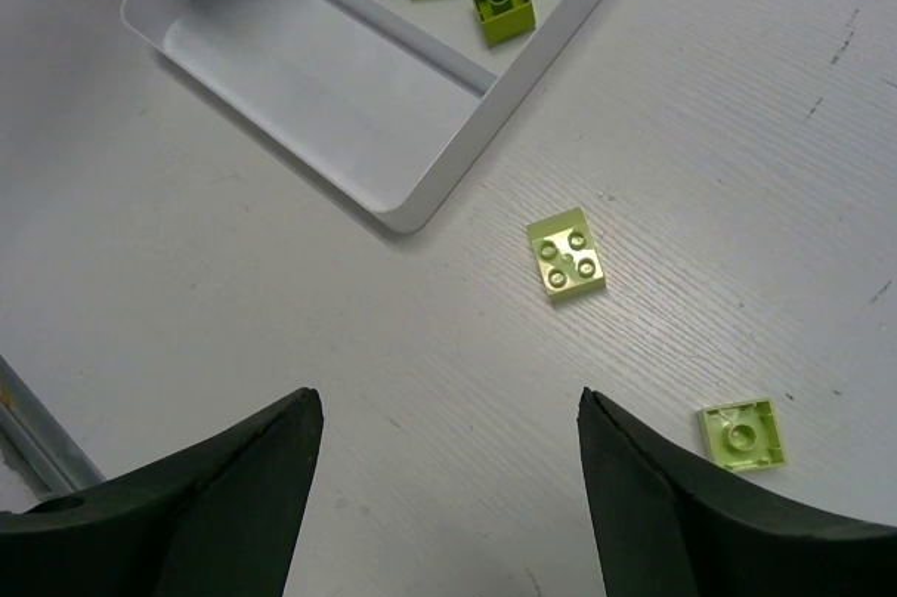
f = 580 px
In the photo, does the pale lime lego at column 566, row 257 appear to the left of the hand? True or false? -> false
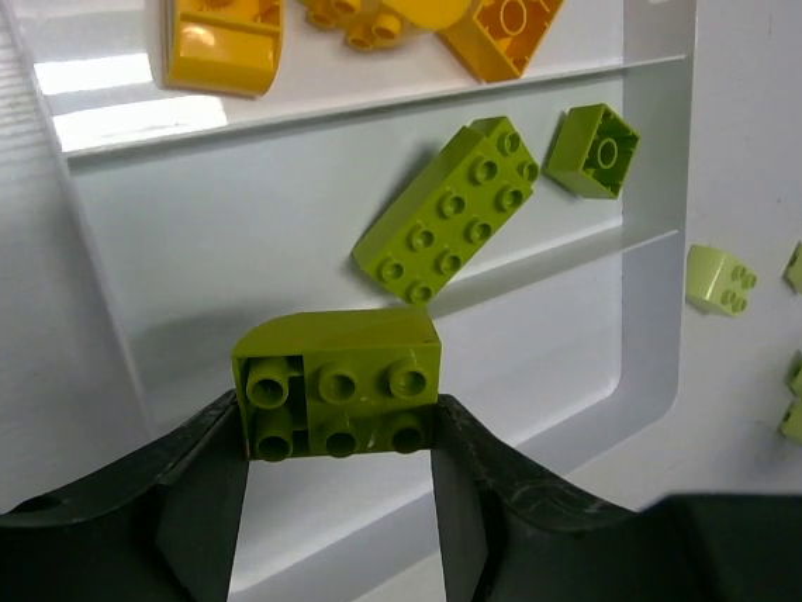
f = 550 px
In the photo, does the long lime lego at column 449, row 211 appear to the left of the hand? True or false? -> false
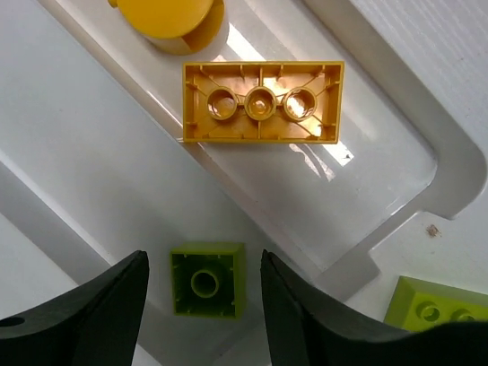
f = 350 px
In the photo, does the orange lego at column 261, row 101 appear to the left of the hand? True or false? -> false
